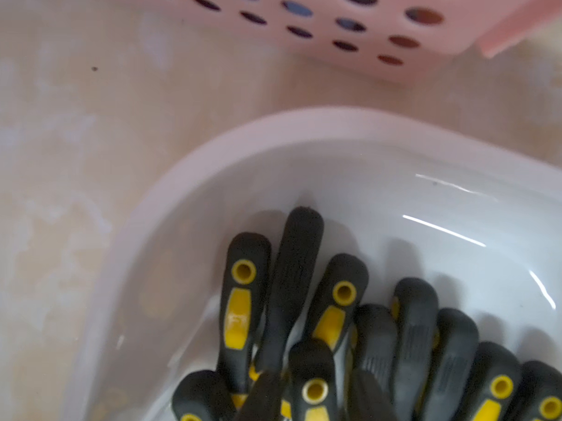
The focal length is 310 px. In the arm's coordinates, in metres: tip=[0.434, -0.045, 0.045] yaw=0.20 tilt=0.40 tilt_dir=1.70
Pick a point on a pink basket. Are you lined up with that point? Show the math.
Pink basket: at (379, 6)
Going straight down, the gripper lands at: (310, 376)
Error right in the picture ≈ 0.014 m
Error up in the picture ≈ 0.094 m
Picture right, in the arm's axes = (cos(yaw), sin(yaw)) = (cos(0.20), sin(0.20)) = (0.980, 0.199)
Picture up, in the arm's axes = (-sin(yaw), cos(yaw)) = (-0.199, 0.980)
Move = error right × picture right + error up × picture up = 0.014 × (0.980, 0.199) + 0.094 × (-0.199, 0.980) = (-0.005, 0.095) m
Target = tip + move = (0.434, -0.045) + (-0.005, 0.095) = (0.429, 0.050) m
Length of the move = √((-0.005)² + 0.095²) = 0.095 m
Lined up (within 0.02 m)? 0.095 ≥ 0.02, so no
